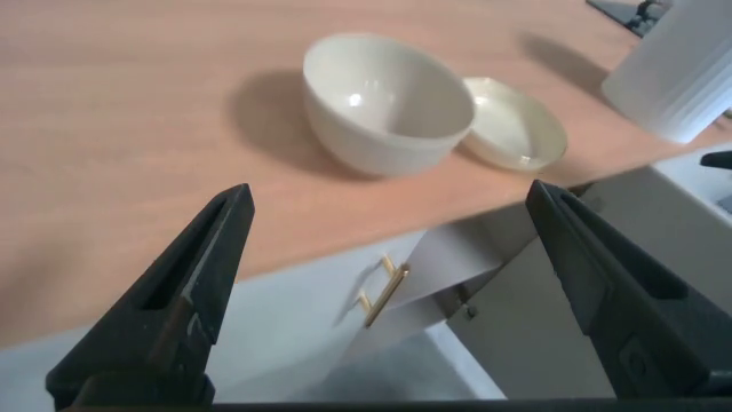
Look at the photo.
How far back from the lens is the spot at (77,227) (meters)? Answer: 0.208
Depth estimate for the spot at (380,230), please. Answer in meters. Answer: 0.269
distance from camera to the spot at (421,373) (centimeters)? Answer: 102.3
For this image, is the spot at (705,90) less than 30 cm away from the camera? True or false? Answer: false
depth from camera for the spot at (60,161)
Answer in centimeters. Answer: 23.3
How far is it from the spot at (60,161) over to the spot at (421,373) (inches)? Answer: 38.8
